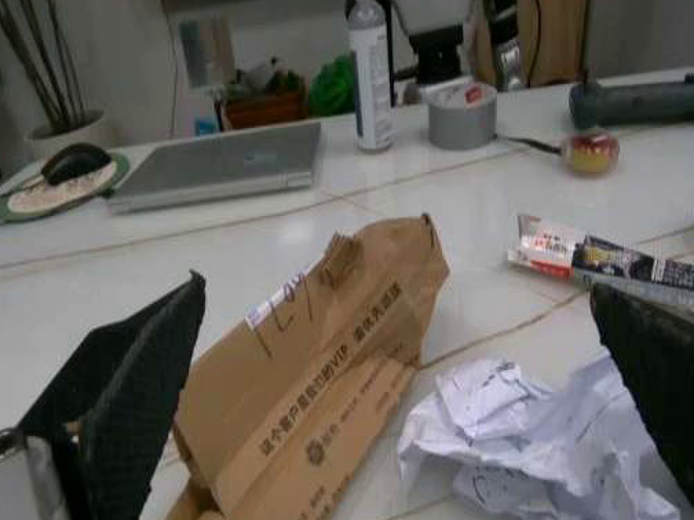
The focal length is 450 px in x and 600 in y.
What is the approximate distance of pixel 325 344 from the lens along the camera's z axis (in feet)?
1.048

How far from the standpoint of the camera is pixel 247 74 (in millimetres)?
2148

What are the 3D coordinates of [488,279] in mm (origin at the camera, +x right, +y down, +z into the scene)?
(139, 15, 434)

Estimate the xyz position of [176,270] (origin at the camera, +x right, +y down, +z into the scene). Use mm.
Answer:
(-199, 9, 523)

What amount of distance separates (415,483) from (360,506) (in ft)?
0.126

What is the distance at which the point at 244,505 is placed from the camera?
259 millimetres

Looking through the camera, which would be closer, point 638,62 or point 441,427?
point 441,427

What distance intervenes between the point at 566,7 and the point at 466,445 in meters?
2.209

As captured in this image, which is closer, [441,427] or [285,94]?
[441,427]

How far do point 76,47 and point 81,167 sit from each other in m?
2.047

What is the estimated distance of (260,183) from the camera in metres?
0.636

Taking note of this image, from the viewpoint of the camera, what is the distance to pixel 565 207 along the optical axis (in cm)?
51.0

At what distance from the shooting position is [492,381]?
0.301 meters

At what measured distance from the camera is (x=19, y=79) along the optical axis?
8.326 ft

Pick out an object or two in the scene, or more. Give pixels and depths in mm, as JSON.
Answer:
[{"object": "crumpled paper", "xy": [540, 454], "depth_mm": 241}, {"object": "torn cardboard", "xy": [306, 385], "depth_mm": 311}]

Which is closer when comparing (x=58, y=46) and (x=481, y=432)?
(x=481, y=432)

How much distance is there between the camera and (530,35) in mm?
2067

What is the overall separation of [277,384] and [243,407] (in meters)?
0.027
